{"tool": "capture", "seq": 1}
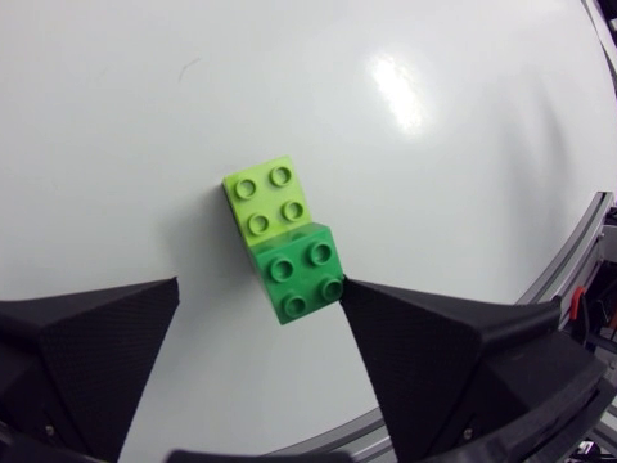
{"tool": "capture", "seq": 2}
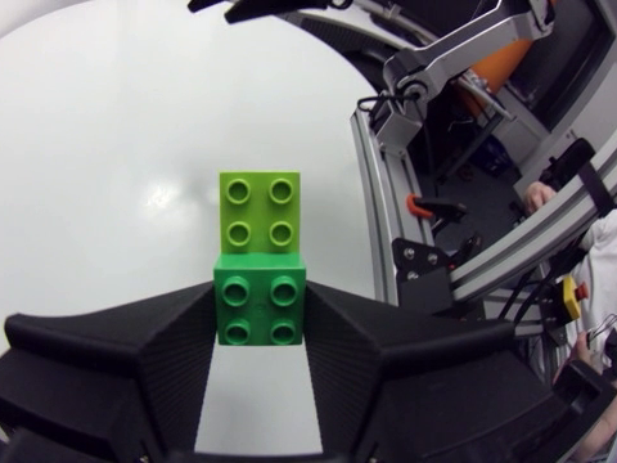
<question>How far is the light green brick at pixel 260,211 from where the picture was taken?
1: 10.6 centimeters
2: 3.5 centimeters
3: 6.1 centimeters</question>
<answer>1</answer>
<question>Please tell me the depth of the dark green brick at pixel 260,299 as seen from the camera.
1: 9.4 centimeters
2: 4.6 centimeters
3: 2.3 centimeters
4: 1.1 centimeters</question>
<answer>1</answer>
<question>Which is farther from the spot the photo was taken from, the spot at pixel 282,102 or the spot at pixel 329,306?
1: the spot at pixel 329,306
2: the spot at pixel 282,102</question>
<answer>2</answer>
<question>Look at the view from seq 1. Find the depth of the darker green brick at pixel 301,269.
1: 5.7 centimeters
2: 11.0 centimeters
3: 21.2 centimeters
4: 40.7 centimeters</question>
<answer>2</answer>
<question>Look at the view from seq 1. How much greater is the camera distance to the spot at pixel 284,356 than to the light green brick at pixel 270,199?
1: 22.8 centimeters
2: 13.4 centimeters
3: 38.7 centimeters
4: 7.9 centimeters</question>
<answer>4</answer>
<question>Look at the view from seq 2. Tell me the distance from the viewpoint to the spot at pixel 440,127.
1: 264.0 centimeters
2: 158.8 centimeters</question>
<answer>2</answer>
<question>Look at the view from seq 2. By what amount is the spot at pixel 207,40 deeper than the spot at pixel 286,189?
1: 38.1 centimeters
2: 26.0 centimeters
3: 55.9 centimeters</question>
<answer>1</answer>
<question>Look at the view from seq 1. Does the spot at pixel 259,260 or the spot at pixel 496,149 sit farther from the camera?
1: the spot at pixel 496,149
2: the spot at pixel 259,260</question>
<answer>1</answer>
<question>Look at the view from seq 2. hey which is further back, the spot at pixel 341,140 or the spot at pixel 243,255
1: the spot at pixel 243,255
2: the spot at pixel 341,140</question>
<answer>2</answer>
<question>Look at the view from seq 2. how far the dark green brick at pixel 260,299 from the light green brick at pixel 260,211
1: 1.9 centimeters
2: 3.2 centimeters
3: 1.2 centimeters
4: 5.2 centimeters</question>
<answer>2</answer>
